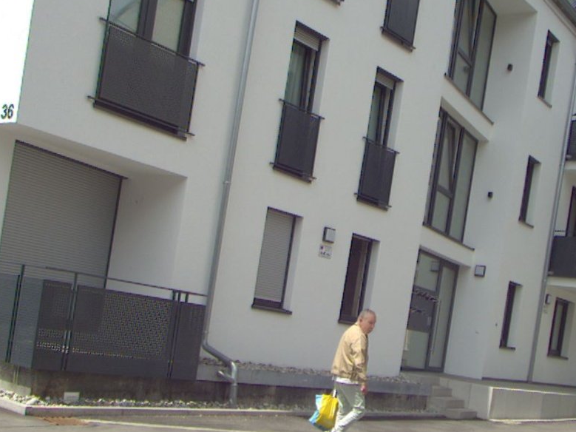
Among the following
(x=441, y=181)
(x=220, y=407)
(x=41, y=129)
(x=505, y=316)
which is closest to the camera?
(x=41, y=129)

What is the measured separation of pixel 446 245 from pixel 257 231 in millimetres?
5586

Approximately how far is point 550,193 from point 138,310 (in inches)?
503

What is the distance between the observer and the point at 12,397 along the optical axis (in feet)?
27.9

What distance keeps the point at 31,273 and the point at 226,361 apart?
2.97 meters

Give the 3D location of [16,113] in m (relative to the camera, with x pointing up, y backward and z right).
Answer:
(1.15, -9.14, -3.25)

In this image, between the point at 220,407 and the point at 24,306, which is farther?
the point at 220,407

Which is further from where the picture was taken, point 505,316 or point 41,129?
point 505,316

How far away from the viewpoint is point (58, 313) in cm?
860

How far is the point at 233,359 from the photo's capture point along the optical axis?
11.4 metres

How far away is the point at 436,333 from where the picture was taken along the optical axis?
17.3m

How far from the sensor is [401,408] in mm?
13146

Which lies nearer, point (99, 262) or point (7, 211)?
point (7, 211)

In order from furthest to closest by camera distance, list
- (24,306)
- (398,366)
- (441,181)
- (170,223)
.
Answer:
(441,181) → (398,366) → (170,223) → (24,306)

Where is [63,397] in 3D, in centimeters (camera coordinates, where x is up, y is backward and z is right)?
(-211, -870, -271)

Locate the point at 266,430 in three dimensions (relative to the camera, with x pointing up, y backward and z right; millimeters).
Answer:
(-2723, -9401, -287)

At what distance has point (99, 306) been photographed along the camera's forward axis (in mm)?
8924

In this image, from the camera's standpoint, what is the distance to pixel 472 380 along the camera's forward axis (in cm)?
1558

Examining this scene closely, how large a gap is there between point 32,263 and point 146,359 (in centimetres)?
222

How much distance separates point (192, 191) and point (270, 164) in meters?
1.55

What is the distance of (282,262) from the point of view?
1235 cm

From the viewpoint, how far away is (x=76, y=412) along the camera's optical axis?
847cm

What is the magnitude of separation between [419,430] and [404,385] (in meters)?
1.90
